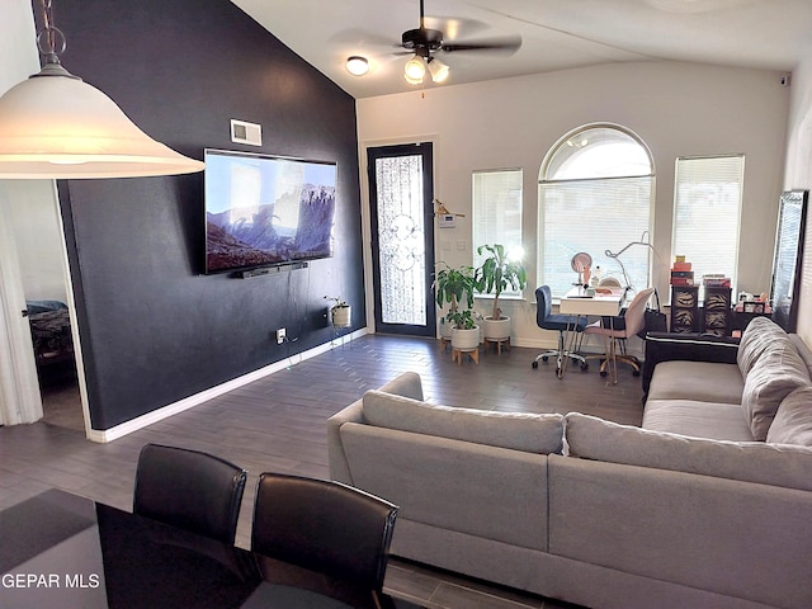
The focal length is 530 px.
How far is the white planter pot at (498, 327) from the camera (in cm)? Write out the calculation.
Endpoints: (481, 328), (511, 328)
Real size ≈ 34.1 cm
Size in pixels = 511 - 481 = 30 px
Distance = focal length × real size / size in pixels = 530 × 34.1 / 30 = 602.4 cm
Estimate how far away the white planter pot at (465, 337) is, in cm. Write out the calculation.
Endpoints: (450, 338), (480, 338)
Real size ≈ 32.0 cm
Size in pixels = 480 - 450 = 30 px
Distance = focal length × real size / size in pixels = 530 × 32.0 / 30 = 565.3 cm
